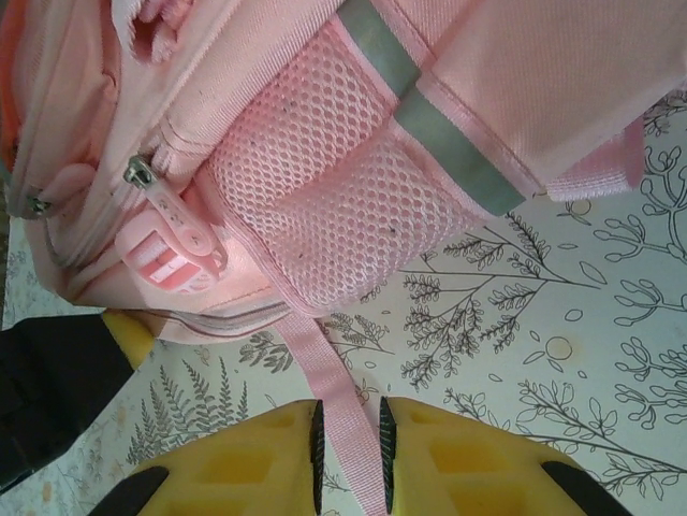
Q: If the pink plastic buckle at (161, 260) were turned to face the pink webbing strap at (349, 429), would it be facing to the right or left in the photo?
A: right
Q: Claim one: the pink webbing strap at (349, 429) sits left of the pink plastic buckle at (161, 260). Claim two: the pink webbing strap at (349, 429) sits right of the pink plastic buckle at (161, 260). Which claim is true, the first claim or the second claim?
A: the second claim
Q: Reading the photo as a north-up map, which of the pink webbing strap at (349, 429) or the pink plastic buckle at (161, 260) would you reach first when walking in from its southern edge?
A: the pink webbing strap
